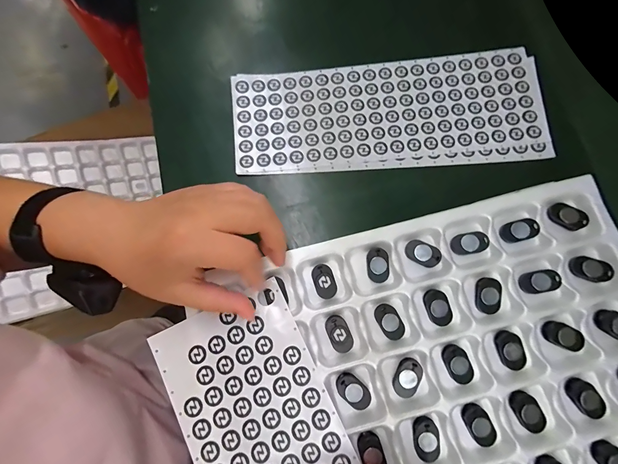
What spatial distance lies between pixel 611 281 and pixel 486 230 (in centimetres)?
10.0

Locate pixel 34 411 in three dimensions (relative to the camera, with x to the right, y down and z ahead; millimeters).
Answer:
(-162, 106, 177)

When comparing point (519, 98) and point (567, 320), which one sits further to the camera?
point (519, 98)

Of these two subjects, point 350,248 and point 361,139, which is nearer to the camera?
point 350,248

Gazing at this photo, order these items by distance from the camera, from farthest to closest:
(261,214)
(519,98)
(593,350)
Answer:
(519,98)
(593,350)
(261,214)

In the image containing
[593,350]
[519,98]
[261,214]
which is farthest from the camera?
[519,98]

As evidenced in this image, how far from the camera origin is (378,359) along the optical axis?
0.236 metres

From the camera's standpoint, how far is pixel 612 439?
21.7 centimetres

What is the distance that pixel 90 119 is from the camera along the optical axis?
0.668 m

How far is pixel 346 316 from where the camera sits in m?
0.255

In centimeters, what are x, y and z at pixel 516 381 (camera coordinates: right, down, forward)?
(15.8, 11.4, 23.0)

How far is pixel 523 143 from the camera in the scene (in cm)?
29.1

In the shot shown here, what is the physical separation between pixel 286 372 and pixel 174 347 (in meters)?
0.090

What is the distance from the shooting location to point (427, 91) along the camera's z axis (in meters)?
0.306

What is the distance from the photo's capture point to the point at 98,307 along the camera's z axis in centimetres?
24.7

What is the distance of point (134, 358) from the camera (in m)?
0.336

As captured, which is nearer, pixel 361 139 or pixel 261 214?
pixel 261 214

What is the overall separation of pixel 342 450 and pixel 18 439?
19.7 centimetres

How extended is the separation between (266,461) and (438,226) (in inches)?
8.78

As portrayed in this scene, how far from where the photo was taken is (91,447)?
7.43 inches

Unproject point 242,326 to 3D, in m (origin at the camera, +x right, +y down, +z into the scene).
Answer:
(-0.053, 0.075, 0.240)

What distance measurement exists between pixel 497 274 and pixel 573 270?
6.3 cm

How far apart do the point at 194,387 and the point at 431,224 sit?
229mm
